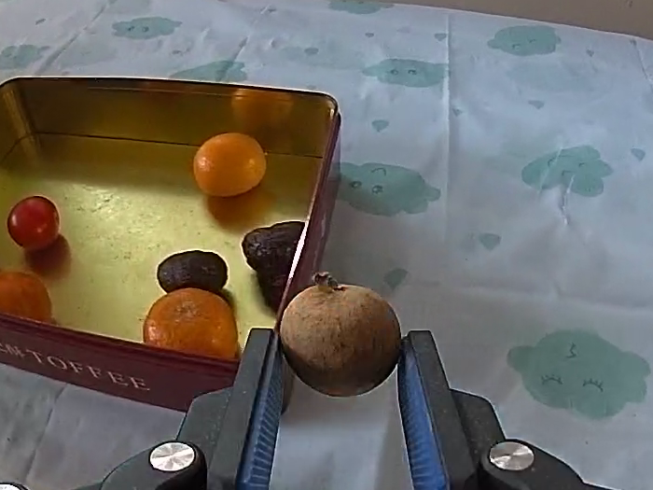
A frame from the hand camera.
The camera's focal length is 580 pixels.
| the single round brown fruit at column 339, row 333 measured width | 25 millimetres |
